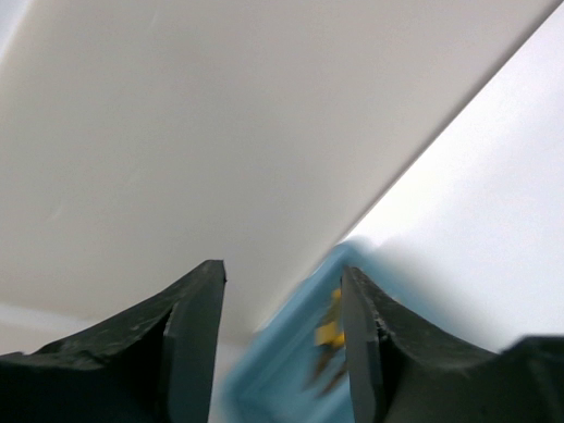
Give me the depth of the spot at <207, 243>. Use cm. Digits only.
56.8
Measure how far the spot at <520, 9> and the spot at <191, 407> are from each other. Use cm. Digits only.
66.2
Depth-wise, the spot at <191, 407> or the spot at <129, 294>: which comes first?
spot at <191, 407>
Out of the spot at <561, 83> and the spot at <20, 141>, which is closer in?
spot at <20, 141>
